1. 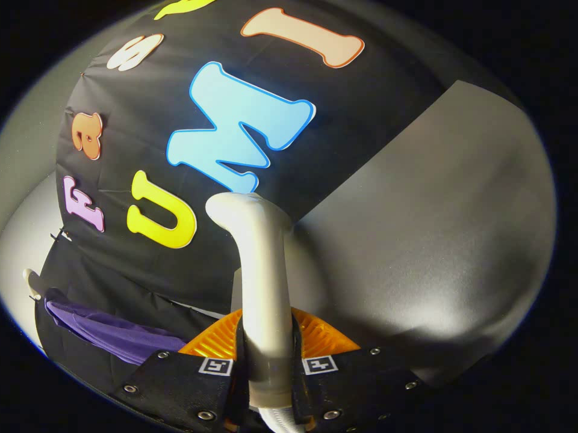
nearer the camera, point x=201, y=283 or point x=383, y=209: point x=383, y=209
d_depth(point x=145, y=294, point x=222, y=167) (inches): 14
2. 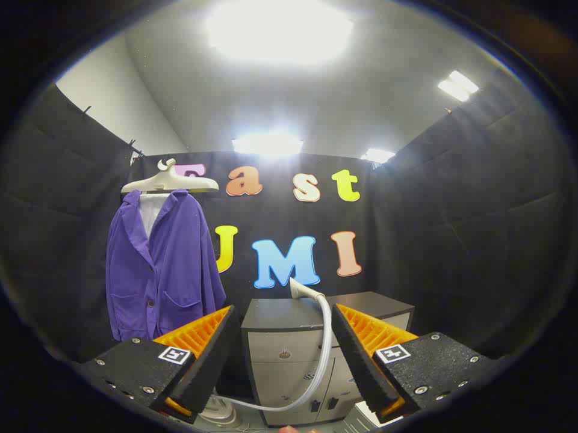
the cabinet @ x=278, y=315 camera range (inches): 20
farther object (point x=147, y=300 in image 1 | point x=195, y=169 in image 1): point x=147, y=300 in image 1
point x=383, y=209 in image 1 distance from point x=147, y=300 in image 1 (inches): 47
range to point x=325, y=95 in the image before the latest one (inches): 14
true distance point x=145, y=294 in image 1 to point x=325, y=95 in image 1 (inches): 50
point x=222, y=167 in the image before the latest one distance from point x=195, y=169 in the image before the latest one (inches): 3
